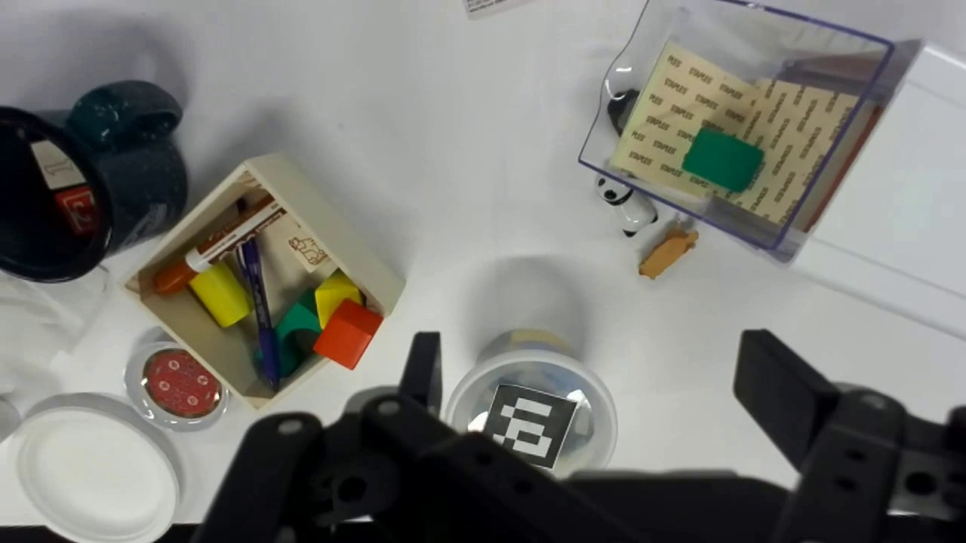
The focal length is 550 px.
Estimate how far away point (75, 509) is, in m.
0.525
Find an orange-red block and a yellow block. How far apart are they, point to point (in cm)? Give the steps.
Orange-red block: at (350, 329), depth ≈ 35.2 cm
Yellow block: at (336, 289), depth ≈ 37.5 cm
Difference in the image plane ≈ 2.9 cm
Depth difference = 37.5 - 35.2 = 2.3 cm
Total distance = √(difference in the image plane² + depth difference²) = √(2.9² + 2.3²) = 3.7 cm
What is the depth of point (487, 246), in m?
0.421
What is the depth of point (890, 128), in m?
0.243
